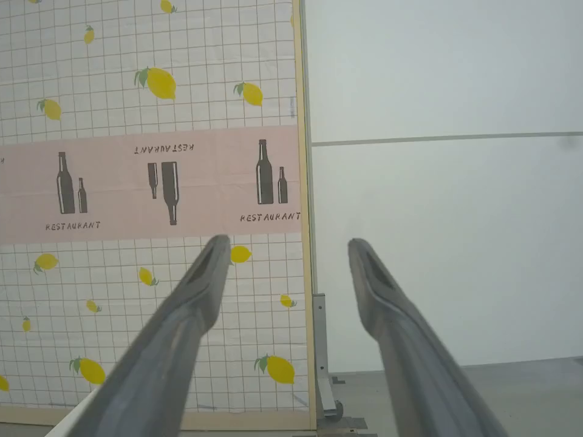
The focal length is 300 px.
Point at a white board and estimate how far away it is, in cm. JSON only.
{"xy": [495, 219], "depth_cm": 100.2}
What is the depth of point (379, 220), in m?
1.018
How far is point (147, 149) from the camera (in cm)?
85.9
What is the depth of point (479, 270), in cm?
101.4
